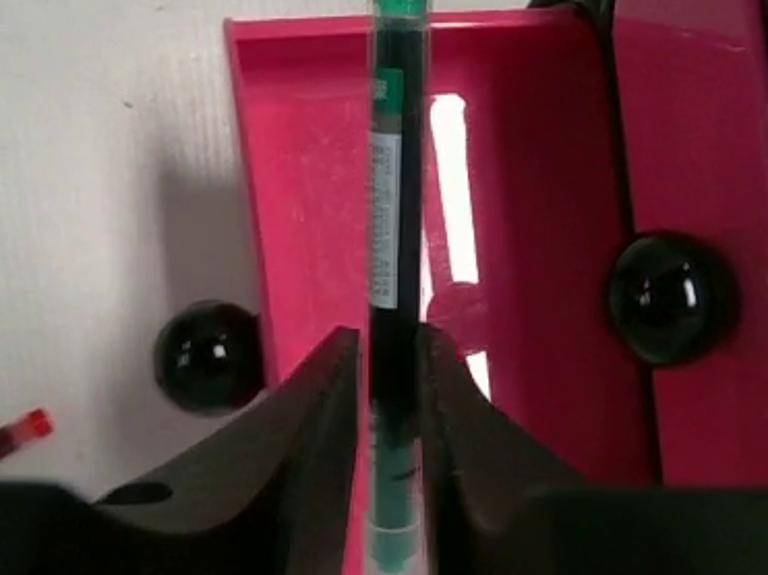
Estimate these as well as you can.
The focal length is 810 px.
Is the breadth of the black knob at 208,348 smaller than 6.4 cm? Yep
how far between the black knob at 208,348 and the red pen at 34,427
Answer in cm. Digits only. 10.1
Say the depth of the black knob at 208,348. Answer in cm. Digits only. 20.4
